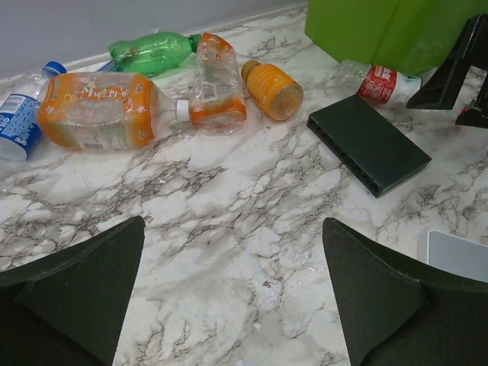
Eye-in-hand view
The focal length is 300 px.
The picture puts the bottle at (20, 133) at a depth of 394 mm.
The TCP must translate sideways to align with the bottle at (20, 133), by 294 mm left.
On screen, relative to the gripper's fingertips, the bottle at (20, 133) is higher.
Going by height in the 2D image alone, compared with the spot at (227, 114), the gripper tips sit lower.
